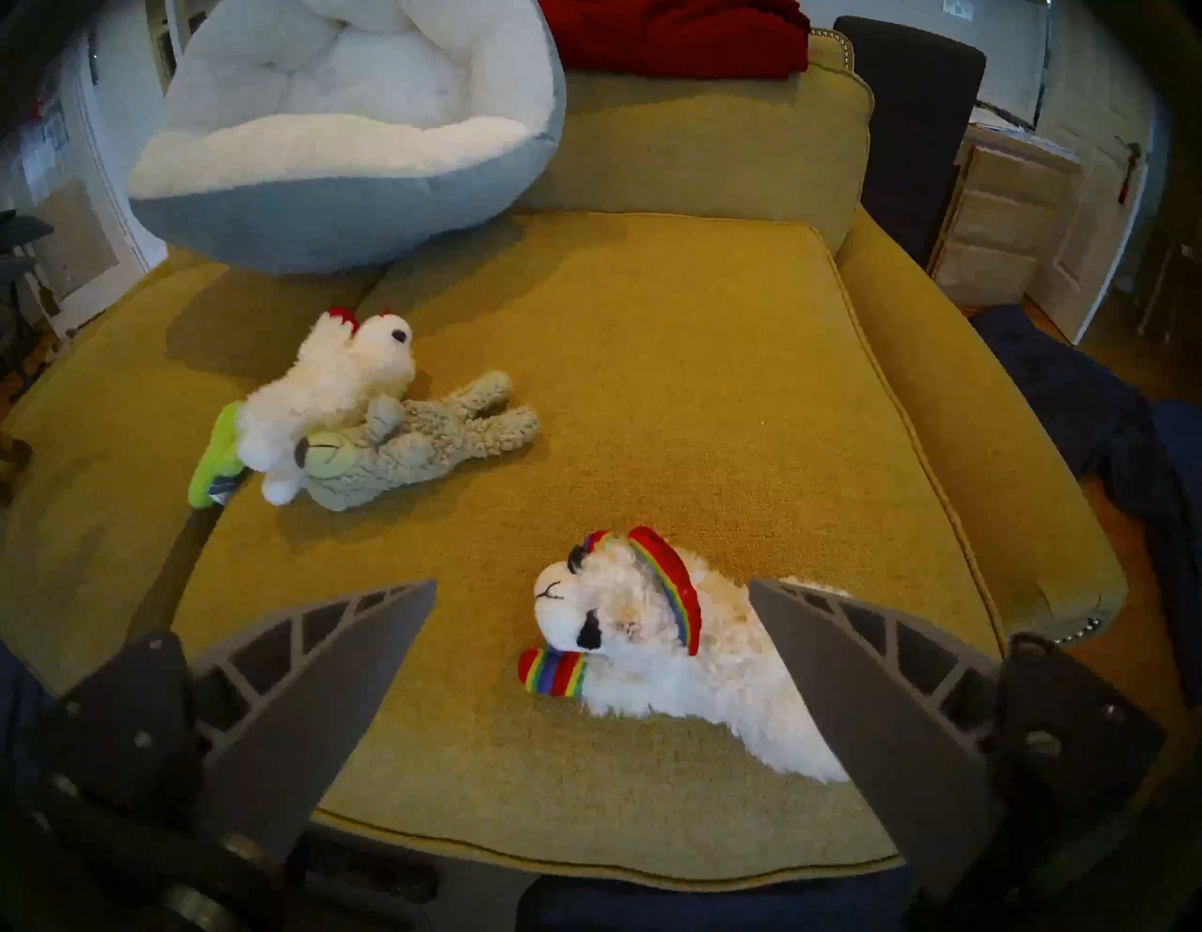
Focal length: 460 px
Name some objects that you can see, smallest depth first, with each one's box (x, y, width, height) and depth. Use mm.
1. white plush lamb toy: [518, 527, 330, 255]; 175 mm
2. beige plush toy: [295, 372, 244, 139]; 270 mm
3. white plush lamb toy: [237, 308, 179, 197]; 308 mm
4. green plush toy: [188, 402, 60, 107]; 327 mm
5. grey pet bed: [128, 0, 436, 272]; 352 mm
6. red blanket: [539, 0, 271, 79]; 514 mm
7. black chair: [833, 16, 153, 251]; 939 mm
8. wooden drawer cabinet: [928, 125, 153, 181]; 1279 mm

